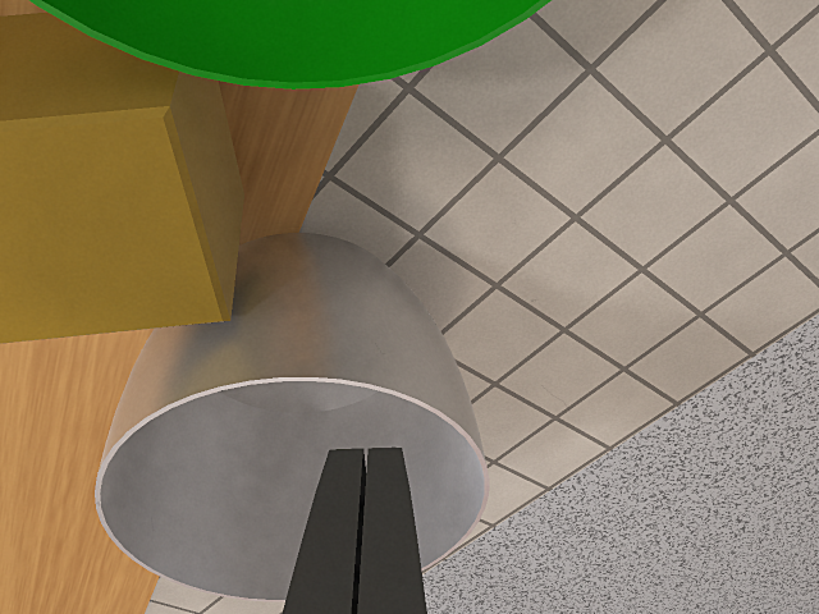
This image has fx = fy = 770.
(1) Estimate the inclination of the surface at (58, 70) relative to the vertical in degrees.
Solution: 0°
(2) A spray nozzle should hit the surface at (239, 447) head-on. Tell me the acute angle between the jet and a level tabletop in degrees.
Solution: 17°
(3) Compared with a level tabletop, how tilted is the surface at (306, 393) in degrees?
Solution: 0°
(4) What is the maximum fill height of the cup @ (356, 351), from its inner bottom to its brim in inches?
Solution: 2 inches
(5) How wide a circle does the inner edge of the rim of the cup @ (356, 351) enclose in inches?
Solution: 3 inches
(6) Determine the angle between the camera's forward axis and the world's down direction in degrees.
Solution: 43°
